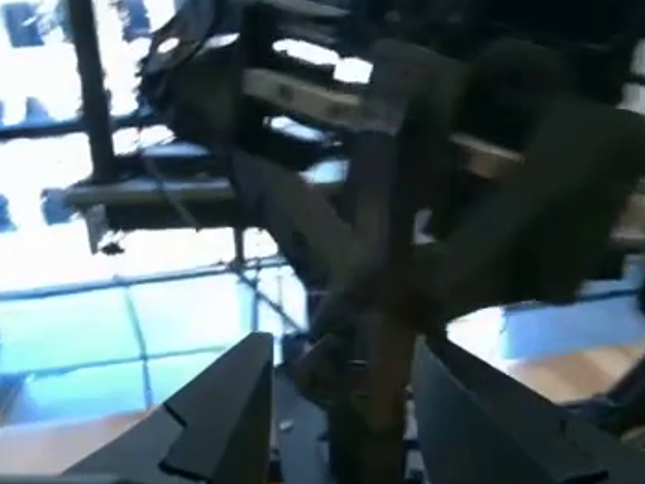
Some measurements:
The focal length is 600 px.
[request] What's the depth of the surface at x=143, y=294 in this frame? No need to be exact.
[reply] In this image, the depth of the surface at x=143, y=294 is roughly 290 cm.
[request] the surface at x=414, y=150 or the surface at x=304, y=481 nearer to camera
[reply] Checking the surface at x=414, y=150 against the surface at x=304, y=481, the one with less depth is the surface at x=414, y=150.
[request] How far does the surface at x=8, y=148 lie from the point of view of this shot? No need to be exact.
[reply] Relative to the camera, the surface at x=8, y=148 sits at a depth of 257 cm.
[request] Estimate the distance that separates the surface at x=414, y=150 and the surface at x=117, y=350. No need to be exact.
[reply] From the surface at x=414, y=150 to the surface at x=117, y=350 it is 240 cm.
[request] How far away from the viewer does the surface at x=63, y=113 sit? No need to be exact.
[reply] In this image, the depth of the surface at x=63, y=113 is roughly 261 cm.
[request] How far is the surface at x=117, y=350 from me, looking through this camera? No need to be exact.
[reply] The photo places the surface at x=117, y=350 at a depth of 237 cm.
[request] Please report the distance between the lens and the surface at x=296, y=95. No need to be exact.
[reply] Looking through the camera, the surface at x=296, y=95 is about 21 cm away.
